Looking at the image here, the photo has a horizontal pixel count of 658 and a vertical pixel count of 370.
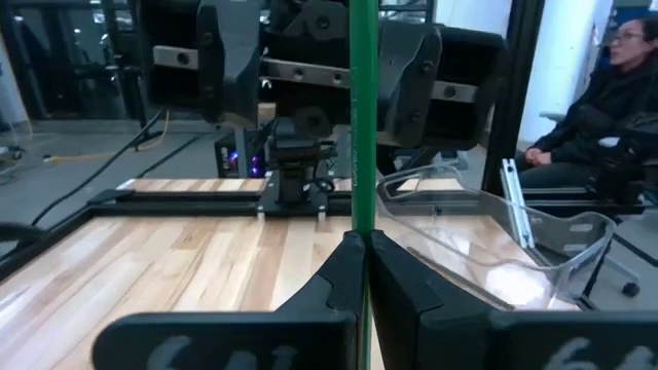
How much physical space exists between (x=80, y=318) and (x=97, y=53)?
16.071 feet

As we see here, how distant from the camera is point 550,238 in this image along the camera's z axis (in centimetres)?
50.4

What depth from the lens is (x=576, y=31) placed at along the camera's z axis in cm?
294.3

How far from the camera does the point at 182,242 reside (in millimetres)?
528

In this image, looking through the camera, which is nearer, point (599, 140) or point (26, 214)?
point (599, 140)

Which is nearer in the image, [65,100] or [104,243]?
[104,243]

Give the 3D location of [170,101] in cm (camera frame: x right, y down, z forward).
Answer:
(-9.0, -4.8, 18.4)

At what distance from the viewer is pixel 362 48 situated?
8.8cm

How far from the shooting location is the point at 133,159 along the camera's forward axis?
3420 millimetres

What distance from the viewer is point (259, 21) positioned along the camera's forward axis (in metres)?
0.147

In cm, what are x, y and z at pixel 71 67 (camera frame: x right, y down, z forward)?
(-325.5, -150.9, 411.1)

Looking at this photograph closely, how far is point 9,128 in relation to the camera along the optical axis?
383.1 cm

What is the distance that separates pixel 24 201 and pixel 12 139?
1.859 metres

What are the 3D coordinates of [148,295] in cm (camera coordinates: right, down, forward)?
(-22.8, 13.3, 41.1)

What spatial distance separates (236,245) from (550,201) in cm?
57.8

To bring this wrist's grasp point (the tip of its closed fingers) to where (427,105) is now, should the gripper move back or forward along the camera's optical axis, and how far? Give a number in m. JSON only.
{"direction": "forward", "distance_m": 0.057}

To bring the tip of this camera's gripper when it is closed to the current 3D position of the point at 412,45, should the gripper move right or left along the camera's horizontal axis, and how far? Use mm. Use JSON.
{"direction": "right", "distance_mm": 26}

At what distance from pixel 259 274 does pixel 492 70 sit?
378 mm

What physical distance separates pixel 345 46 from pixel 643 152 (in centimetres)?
63.8

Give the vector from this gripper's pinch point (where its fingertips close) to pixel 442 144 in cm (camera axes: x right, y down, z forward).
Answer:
(5.2, -4.4, 7.8)

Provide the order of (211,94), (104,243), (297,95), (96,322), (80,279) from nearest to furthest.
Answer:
(211,94) → (297,95) → (96,322) → (80,279) → (104,243)

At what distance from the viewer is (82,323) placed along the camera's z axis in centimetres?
36.7

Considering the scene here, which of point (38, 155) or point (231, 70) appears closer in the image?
point (231, 70)

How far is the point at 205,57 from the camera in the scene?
15.8 centimetres

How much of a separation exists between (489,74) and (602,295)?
2.012m

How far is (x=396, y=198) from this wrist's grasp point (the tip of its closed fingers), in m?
0.422

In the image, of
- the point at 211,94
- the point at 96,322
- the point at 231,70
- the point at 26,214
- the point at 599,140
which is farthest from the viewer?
the point at 26,214
